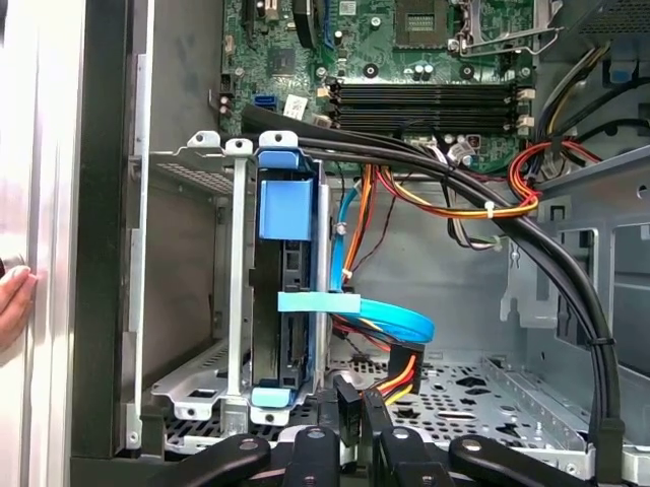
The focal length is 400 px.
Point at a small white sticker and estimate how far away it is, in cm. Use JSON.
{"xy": [297, 103], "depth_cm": 25.2}
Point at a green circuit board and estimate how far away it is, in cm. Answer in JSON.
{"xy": [267, 61], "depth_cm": 32.5}
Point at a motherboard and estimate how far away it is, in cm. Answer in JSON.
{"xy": [378, 66], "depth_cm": 31.8}
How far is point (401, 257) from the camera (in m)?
0.334
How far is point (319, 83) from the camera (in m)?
0.321
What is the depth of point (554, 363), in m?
0.270
